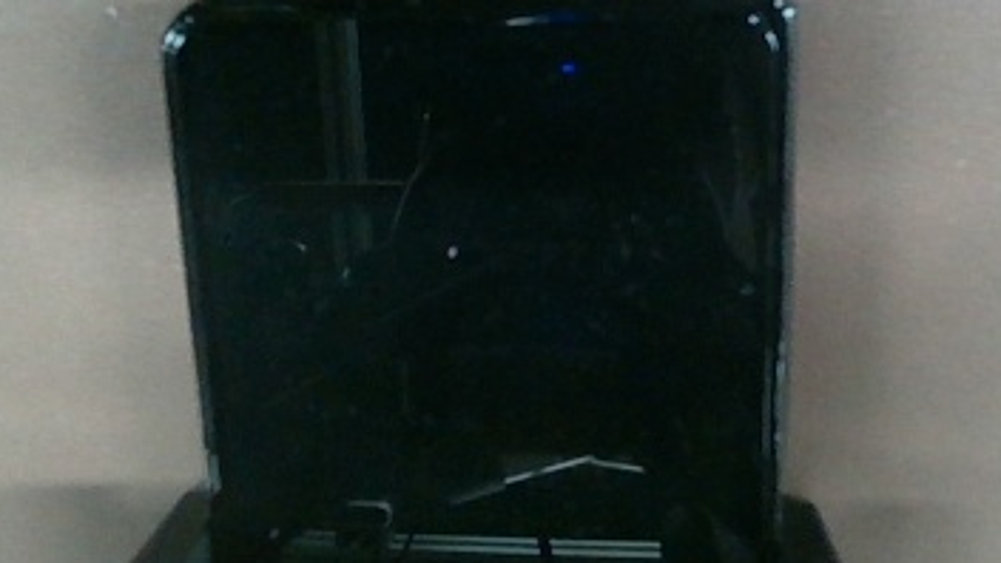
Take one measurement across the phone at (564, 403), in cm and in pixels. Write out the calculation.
Real size ≈ 7.0 cm
Edge pixels: (206, 410), (781, 400)
Apparent size = √((781 - 206)² + (410 - 400)²) = 575 px
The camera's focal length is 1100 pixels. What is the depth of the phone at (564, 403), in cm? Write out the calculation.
Distance from the camera = focal length × real size / apparent size = 1100 × 7.0 / 575 = 13.4 cm
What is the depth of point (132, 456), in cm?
15.0
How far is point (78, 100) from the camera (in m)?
0.140
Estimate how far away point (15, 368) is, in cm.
14.7
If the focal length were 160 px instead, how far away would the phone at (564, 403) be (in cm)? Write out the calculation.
Distance from the camera = focal length × real size / apparent size = 160 × 7.0 / 575 = 1.9 cm
